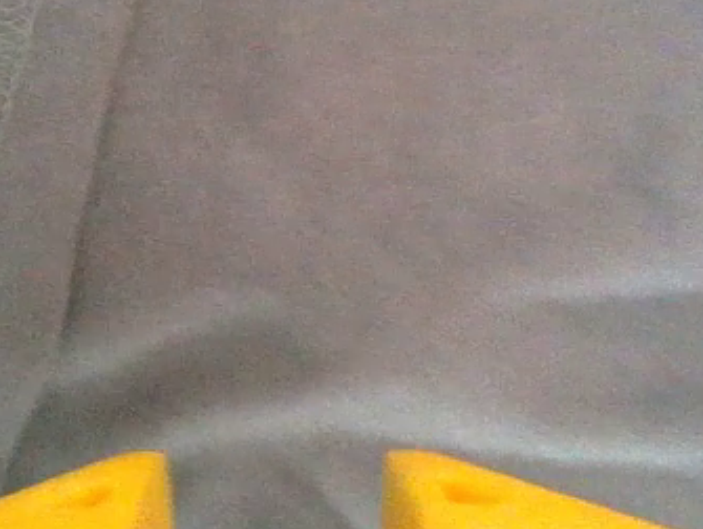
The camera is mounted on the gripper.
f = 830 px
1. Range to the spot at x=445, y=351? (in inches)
6.3 in
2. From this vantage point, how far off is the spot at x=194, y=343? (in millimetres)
136 mm
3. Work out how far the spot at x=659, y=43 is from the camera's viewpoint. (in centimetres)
17.6 cm
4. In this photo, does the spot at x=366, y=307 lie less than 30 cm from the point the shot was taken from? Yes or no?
yes
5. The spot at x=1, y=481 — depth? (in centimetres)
12.4 cm
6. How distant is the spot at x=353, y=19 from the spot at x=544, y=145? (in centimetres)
4.8 cm
